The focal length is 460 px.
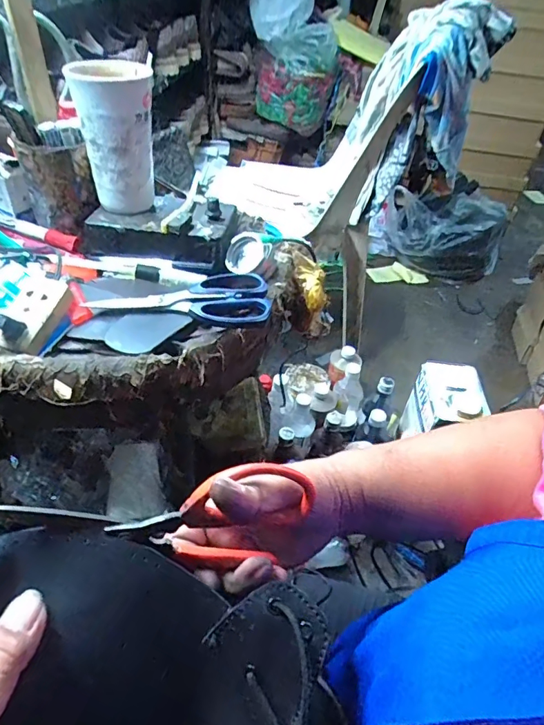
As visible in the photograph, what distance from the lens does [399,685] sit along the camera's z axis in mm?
216

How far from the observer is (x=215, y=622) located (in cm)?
25.1

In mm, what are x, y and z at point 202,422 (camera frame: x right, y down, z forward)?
(-98, 84, 653)

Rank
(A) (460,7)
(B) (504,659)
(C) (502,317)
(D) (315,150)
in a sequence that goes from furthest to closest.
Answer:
(D) (315,150) → (C) (502,317) → (A) (460,7) → (B) (504,659)

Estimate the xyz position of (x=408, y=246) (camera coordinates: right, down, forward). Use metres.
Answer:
(0.451, -0.385, 1.529)

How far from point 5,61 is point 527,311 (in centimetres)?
126.2

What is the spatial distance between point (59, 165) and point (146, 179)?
0.092m

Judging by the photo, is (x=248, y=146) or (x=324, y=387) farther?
(x=248, y=146)

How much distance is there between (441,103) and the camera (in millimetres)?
764

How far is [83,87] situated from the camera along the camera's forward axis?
43.9 centimetres

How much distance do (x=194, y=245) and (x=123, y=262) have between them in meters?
0.085

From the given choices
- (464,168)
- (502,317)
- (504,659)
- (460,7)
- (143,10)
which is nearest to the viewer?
(504,659)

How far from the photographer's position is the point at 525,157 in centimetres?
165.4

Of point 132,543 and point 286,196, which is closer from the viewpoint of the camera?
point 132,543

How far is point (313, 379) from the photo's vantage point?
1.060 m

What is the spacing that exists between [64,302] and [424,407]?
0.684 m

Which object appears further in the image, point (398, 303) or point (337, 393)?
point (398, 303)

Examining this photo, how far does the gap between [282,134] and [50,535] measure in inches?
68.49

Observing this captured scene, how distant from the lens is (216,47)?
4.874 ft

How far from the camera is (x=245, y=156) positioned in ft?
5.691

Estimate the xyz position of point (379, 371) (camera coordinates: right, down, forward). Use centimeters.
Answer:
(27.5, 2.4, 118.5)

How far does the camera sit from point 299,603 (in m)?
0.248

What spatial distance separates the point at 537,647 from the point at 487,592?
0.041m
